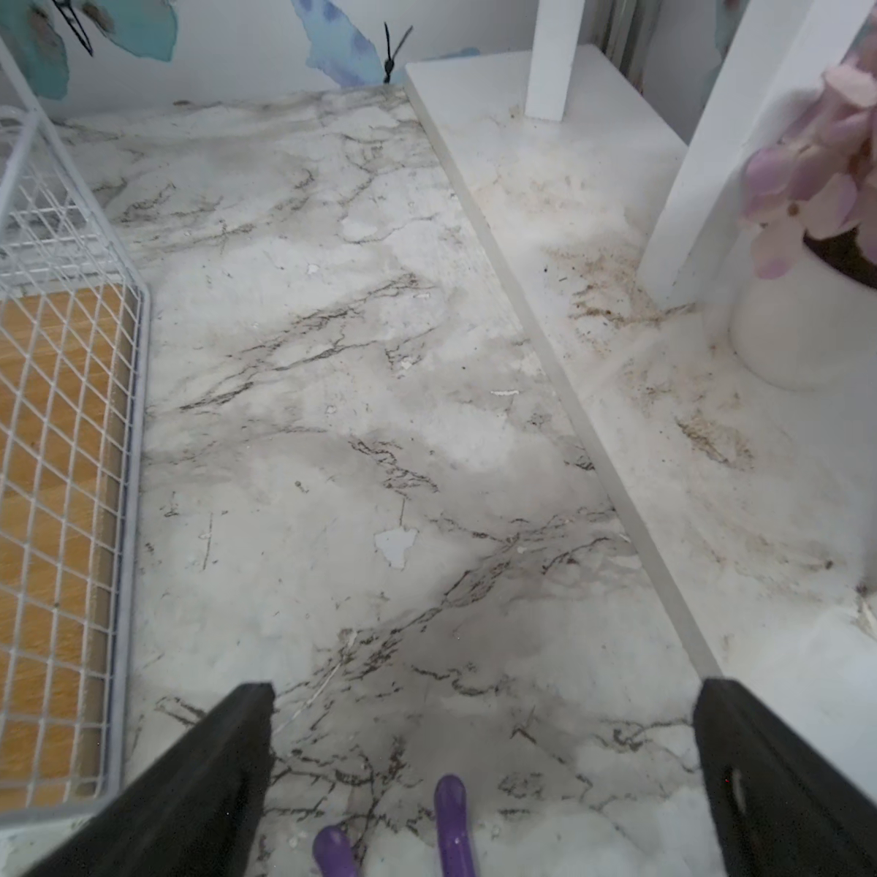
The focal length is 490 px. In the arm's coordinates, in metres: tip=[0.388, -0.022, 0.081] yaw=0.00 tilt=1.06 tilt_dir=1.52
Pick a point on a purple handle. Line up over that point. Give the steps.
Purple handle: pixel (452, 802)
Spot straight below the gripper: (458, 744)
Offset right in the picture ≈ -0.002 m
Offset up in the picture ≈ -0.014 m
Picture right, in the arm's axes = (cos(yaw), sin(yaw)) = (cos(0.00), sin(0.00)) = (1.000, 0.000)
Picture up, in the arm's axes = (-sin(yaw), cos(yaw)) = (0.000, 1.000)
Move = offset right * picture right + offset up * picture up = -0.002 * (1.000, 0.000) + (-0.014) * (0.000, 1.000) = (-0.002, -0.014) m
Goal = tip + move = (0.388, -0.022) + (-0.002, -0.014) = (0.386, -0.036) m
Distance to move = sqrt((-0.002)^2 + (-0.014)^2) = 0.014 m
Lined up already (within 0.02 m)? 0.014 < 0.02, so yes
